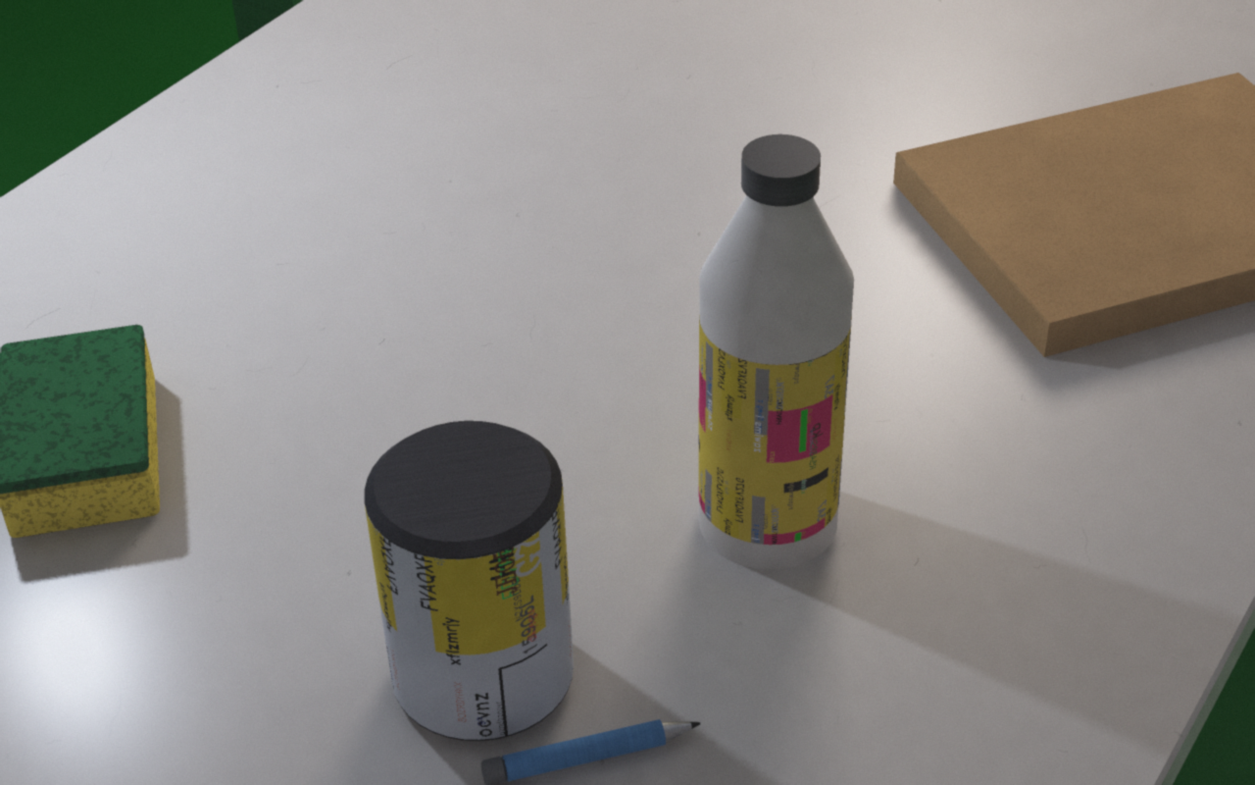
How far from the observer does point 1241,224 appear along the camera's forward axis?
0.969 metres

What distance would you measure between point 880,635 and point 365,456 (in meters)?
0.255

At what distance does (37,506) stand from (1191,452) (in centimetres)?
51.9

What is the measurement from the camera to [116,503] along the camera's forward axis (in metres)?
0.841

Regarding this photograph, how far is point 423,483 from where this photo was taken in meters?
0.704

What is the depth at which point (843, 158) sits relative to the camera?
106.1 cm

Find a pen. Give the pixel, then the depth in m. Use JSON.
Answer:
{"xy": [581, 751], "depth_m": 0.734}

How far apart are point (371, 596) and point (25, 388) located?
0.648 feet

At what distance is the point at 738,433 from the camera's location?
0.774 metres

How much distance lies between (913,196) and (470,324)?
0.827ft

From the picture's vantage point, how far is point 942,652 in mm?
781

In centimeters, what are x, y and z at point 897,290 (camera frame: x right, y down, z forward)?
(13.8, -5.2, 96.8)

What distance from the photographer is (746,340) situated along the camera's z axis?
0.741 m

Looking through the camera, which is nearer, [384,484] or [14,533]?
[384,484]

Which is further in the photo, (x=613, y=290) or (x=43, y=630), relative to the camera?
(x=613, y=290)

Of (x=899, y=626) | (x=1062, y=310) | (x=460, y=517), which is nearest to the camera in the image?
(x=460, y=517)

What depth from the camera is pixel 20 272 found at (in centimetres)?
99.6

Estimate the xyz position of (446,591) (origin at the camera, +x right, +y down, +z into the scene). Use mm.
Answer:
(-66, 72, 691)

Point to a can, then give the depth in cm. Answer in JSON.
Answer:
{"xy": [472, 578], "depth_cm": 68.7}
